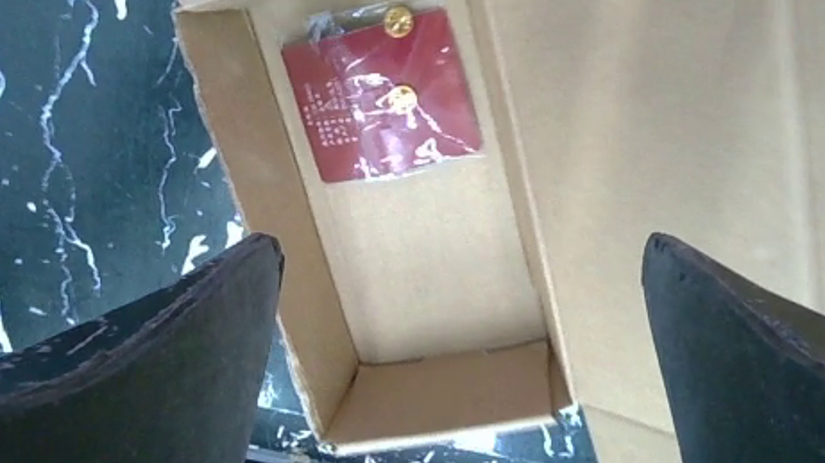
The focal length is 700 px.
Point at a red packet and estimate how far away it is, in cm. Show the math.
Pixel: (383, 101)
Opposite edges: (303, 121), (464, 79)
Apparent size = √((464 − 303)² + (121 − 79)²) = 166 px
Real size ≈ 6.8 cm
Distance from the camera = focal length × real size / apparent size = 700 × 6.8 / 166 = 28.7 cm
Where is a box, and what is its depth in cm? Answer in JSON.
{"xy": [761, 61], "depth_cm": 16.9}
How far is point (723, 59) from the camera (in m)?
0.174
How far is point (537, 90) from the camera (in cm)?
21.8
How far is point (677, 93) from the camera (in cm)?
18.7
